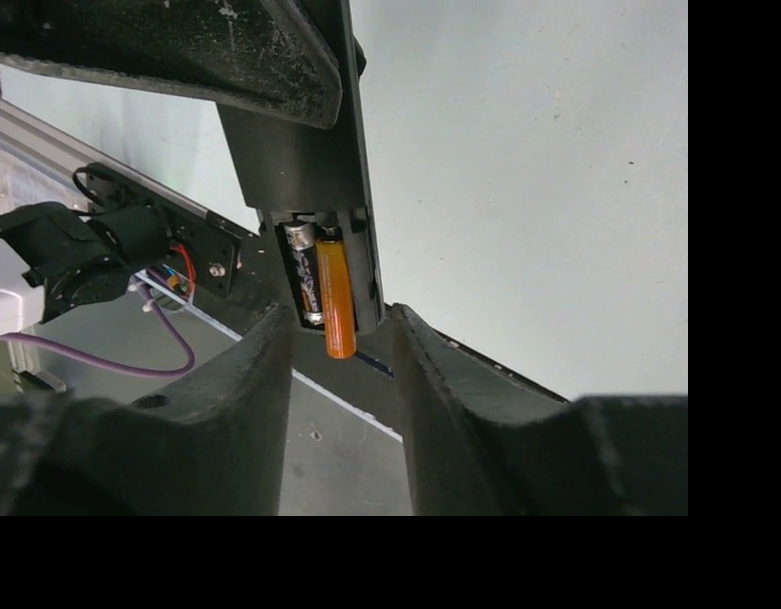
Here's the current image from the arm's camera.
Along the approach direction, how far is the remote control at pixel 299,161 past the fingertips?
1.9 cm
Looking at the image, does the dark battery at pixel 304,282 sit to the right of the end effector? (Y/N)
N
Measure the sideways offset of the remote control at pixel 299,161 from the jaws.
1.2 cm to the left
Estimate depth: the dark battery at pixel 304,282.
15.7 cm
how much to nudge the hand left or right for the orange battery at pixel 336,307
0.2 cm to the left
